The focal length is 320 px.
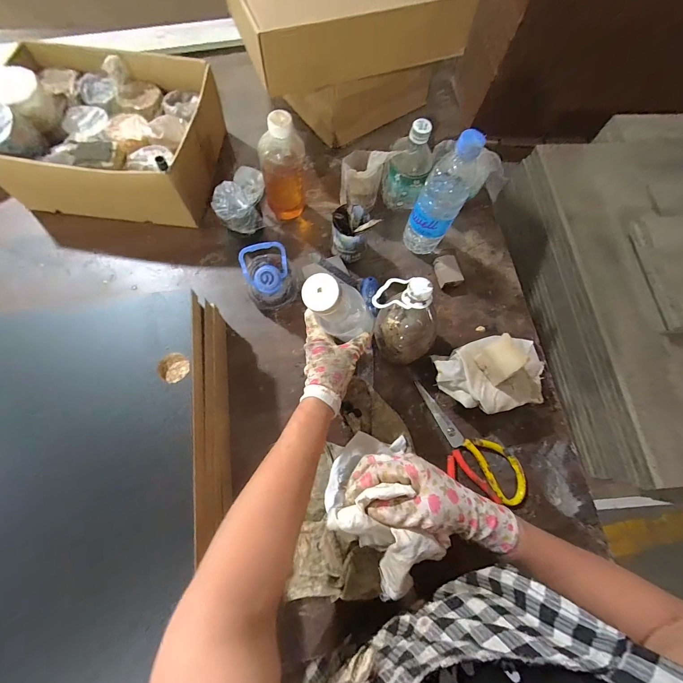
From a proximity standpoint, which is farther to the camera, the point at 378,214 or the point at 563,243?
the point at 563,243

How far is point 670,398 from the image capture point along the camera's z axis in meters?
0.588

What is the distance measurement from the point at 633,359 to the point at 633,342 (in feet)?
0.116

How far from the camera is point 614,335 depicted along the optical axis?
0.636 meters

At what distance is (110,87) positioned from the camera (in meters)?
0.544

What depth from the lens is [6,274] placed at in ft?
1.731

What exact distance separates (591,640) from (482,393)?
0.860ft

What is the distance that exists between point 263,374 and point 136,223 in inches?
14.26

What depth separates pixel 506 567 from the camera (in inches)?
11.59

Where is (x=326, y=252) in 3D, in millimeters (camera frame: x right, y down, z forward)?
(-28, -159, 578)

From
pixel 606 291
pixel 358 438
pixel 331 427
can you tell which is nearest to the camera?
pixel 358 438

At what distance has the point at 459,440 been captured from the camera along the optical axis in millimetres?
473

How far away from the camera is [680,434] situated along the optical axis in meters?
0.579

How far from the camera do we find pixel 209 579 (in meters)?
0.237

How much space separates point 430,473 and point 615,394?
52.9cm

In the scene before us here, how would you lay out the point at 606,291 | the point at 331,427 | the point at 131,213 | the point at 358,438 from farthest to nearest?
the point at 606,291
the point at 131,213
the point at 331,427
the point at 358,438

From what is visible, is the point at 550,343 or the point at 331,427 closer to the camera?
the point at 331,427

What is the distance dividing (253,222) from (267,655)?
51.2cm

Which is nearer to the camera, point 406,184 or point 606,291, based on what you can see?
point 406,184

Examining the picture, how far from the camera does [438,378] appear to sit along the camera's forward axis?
462mm

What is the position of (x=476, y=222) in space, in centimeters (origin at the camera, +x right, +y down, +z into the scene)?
(26.1, -23.0, 62.2)

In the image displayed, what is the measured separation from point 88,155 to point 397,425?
23.30 inches

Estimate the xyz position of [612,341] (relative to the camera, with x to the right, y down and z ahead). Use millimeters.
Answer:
(528, 0, 629)
